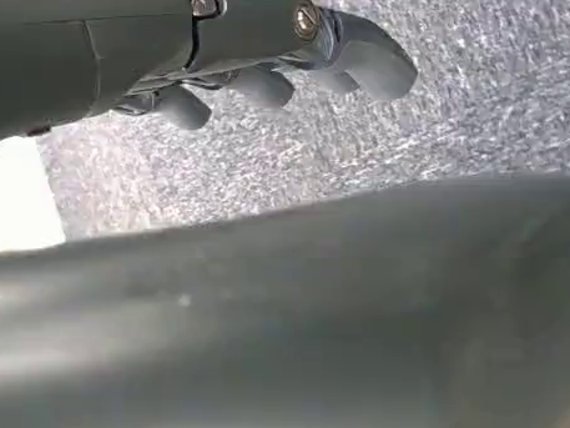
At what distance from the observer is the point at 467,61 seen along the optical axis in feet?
1.993

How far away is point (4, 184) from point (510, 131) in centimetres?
128.1

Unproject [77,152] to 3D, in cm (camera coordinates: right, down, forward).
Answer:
(-55.0, -16.2, 139.1)

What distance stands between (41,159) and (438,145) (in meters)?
1.261

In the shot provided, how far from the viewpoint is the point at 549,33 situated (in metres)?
0.541

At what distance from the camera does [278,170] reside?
86.8 cm

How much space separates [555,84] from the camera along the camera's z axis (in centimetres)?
54.7

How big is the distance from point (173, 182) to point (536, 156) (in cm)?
71.6

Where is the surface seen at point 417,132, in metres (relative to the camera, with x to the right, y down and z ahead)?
(0.163, -0.101, 0.673)

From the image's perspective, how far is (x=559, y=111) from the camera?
55.0 centimetres

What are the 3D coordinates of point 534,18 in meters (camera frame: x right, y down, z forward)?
(0.250, -0.197, 0.548)

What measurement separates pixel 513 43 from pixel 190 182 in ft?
2.153

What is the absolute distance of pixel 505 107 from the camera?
1.930 ft

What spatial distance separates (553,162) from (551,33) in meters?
0.129

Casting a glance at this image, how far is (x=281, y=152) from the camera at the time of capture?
2.800ft

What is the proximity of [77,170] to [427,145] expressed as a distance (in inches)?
41.22

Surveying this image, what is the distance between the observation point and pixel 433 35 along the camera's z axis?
2.060 ft

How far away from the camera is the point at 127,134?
1185 mm
